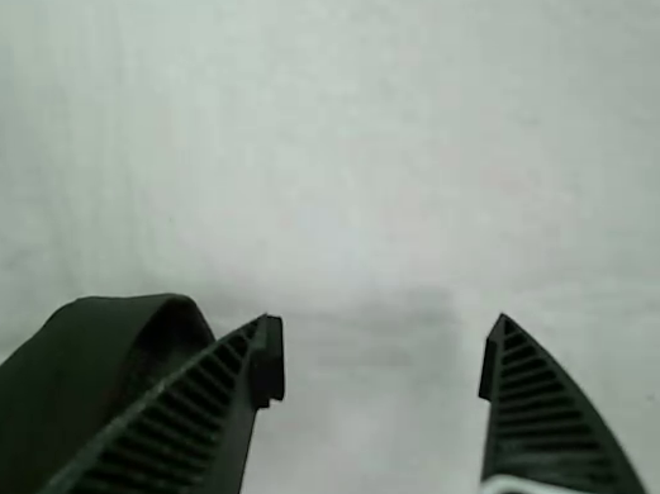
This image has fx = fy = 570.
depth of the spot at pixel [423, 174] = 145 millimeters
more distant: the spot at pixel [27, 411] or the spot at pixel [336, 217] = the spot at pixel [336, 217]
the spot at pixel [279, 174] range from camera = 150 millimeters
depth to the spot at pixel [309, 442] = 142 millimeters
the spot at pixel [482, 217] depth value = 142 millimeters
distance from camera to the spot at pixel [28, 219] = 159 millimeters
